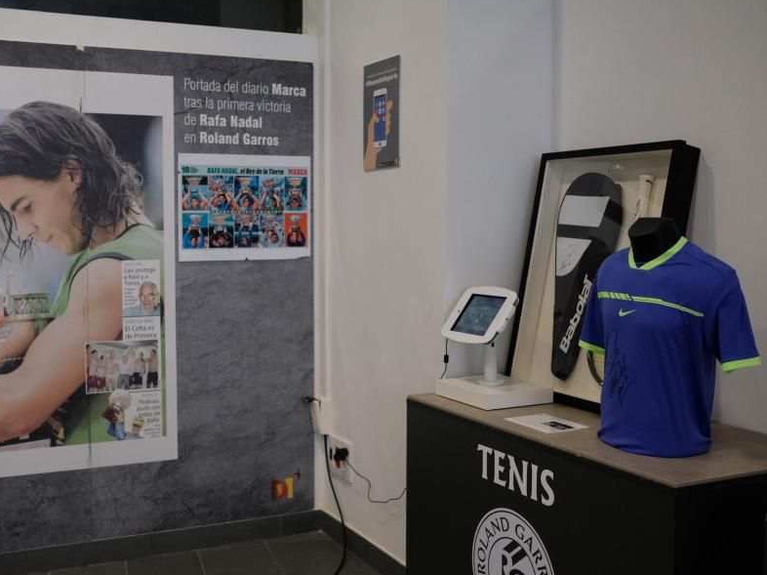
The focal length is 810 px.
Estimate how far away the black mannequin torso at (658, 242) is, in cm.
210.5
